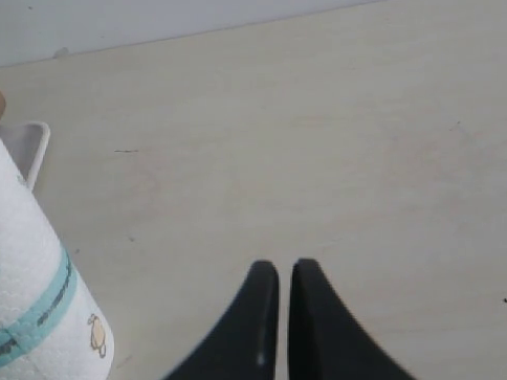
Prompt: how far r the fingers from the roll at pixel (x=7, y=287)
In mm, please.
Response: 162

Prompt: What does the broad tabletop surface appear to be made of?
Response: Wood or wood-effect laminate

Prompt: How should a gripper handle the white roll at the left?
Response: It should hold the roll around its sides with light, even pressure so that it is not crushed or torn.

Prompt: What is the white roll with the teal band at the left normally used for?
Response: It is normally used for wiping up spills and cleaning surfaces.

